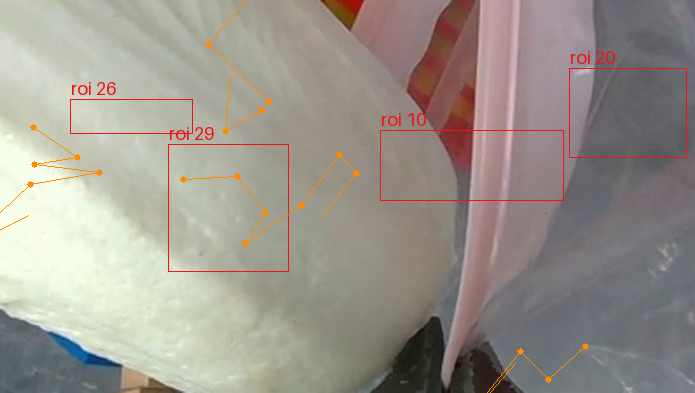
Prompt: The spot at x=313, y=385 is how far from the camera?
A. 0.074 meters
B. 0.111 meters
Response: B. 0.111 meters

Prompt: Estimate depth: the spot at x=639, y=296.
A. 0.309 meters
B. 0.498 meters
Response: A. 0.309 meters

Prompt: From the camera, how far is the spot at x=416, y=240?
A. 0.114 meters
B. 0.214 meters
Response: A. 0.114 meters

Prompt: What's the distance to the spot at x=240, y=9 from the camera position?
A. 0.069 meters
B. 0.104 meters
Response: B. 0.104 meters

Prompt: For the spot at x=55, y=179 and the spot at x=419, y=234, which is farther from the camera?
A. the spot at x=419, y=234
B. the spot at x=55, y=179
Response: A. the spot at x=419, y=234

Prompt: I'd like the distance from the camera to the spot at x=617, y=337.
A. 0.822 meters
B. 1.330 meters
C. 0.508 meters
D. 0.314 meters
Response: D. 0.314 meters

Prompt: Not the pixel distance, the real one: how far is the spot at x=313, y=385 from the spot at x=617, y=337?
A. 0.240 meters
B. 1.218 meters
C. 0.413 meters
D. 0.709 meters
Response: A. 0.240 meters

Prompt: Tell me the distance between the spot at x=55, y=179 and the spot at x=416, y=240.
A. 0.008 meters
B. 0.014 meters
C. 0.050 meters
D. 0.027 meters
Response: C. 0.050 meters

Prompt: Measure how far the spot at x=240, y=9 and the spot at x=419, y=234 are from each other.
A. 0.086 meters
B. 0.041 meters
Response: B. 0.041 meters

